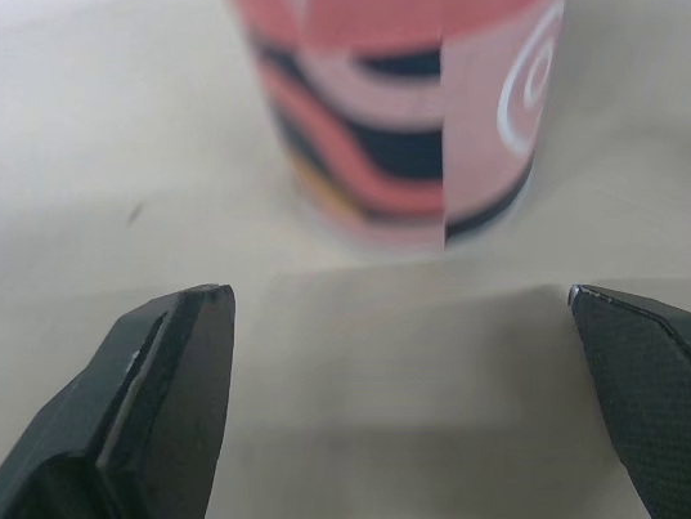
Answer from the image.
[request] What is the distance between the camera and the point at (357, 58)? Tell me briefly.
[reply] Roughly 77 millimetres.
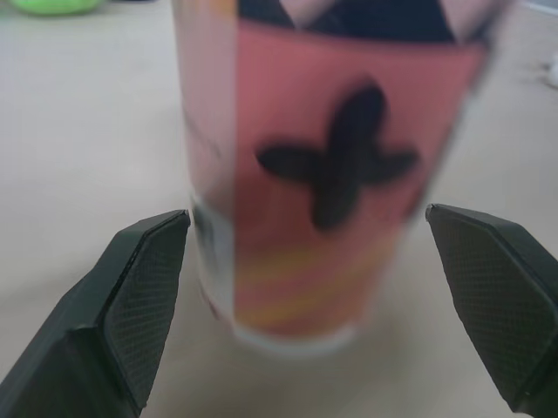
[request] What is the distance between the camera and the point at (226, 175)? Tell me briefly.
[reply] Roughly 77 millimetres.
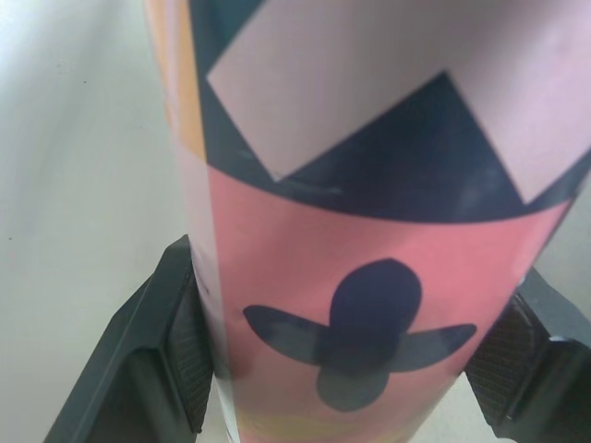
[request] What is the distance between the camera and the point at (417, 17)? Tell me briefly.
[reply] Roughly 37 millimetres.
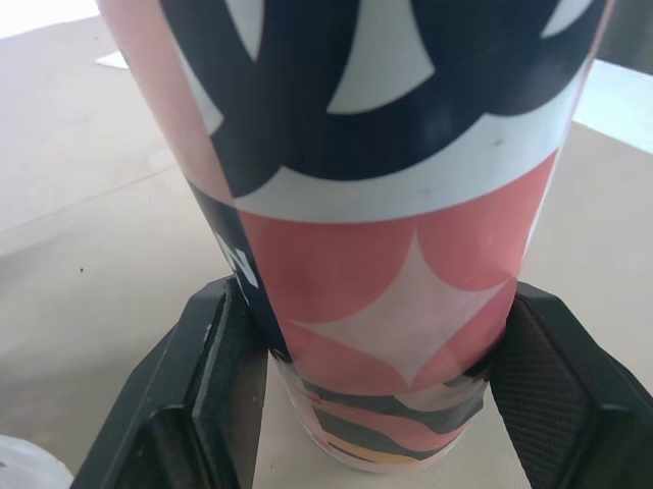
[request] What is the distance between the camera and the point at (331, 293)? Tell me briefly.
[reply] Roughly 55 millimetres.
